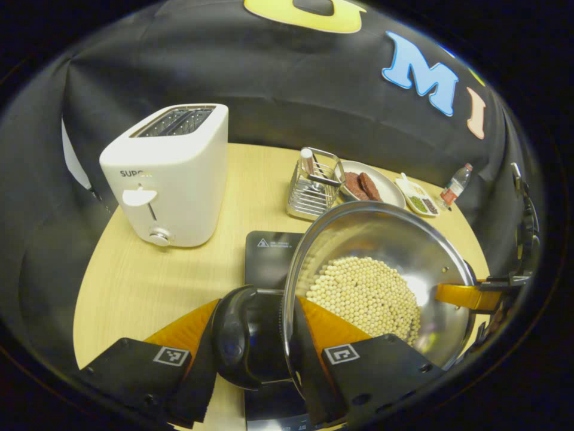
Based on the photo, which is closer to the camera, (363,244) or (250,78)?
(363,244)

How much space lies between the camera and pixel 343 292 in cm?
19.8

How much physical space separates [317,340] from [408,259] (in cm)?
22.6

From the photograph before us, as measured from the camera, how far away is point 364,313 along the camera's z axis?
0.182 meters

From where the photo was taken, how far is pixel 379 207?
8.55 inches

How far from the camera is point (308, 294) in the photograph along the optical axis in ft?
0.609

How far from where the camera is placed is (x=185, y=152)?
13.9 cm

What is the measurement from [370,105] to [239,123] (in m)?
0.391

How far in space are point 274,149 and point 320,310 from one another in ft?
1.573

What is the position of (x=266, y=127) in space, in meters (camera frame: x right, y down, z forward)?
(-0.045, -0.269, 0.465)

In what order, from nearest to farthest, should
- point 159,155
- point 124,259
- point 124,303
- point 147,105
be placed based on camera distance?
point 159,155 → point 124,303 → point 124,259 → point 147,105

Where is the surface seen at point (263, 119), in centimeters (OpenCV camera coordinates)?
(-5.1, -28.6, 44.2)

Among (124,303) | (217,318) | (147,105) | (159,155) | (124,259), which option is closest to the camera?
(217,318)

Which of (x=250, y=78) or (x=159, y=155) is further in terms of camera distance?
(x=250, y=78)

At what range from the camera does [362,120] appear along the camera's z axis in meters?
0.484

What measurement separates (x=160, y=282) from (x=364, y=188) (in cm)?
45.2

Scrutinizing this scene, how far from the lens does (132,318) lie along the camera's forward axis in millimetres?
150

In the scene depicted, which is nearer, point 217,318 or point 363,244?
point 217,318

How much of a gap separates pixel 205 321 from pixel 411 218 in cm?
26.7

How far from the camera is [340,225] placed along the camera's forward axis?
0.209 m

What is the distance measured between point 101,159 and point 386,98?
2.231ft

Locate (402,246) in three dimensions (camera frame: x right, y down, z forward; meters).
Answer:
(0.170, 0.048, 0.239)

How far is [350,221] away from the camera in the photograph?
0.700 feet
